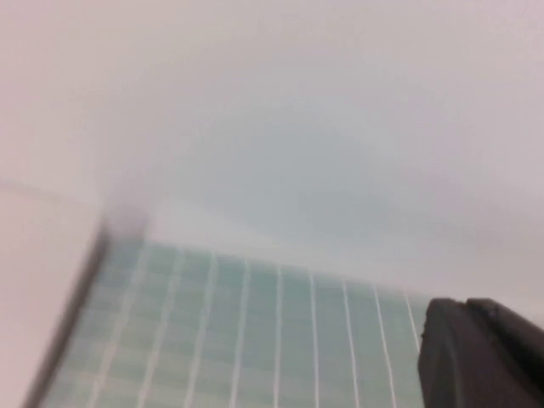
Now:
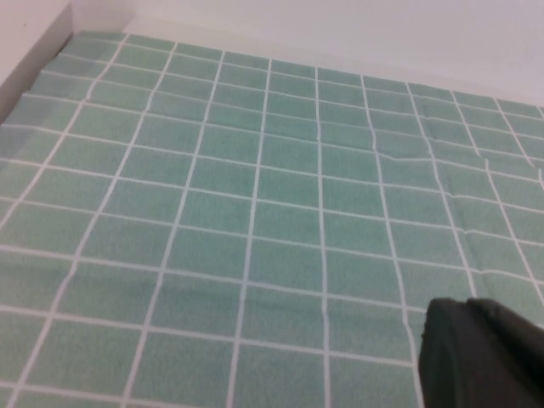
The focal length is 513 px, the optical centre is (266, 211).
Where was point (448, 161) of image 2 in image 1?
[392, 394]
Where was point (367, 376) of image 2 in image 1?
out of view
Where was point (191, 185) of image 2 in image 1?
out of view
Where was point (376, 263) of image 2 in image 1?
out of view
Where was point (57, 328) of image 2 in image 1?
out of view
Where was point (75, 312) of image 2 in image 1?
out of view
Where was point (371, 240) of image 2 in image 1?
out of view
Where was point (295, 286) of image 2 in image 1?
out of view
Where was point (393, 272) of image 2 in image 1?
out of view
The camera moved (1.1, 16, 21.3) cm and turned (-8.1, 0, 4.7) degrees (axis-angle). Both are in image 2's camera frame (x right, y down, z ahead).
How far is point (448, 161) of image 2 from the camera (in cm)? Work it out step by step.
In image 1: (392, 394)
Lens distortion: small
Without the rotation = (392, 394) rotated by (8.1, 0, -4.7) degrees = (398, 305)
Disparity in y = 305 - 161 = 144 px
Pixels from centre = 305 - 211 = 94 px
Depth = (focal length * move down - pixels from centre * move ahead) / disparity = (513 * 16 - 94 * 21.3) / 144 = (8208 - 2002.2) / 144 = 6205.8 / 144 = 43.1 cm
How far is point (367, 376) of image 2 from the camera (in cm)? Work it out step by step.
In image 1: out of view, so can't triangulate
Depth: about 26.1 cm
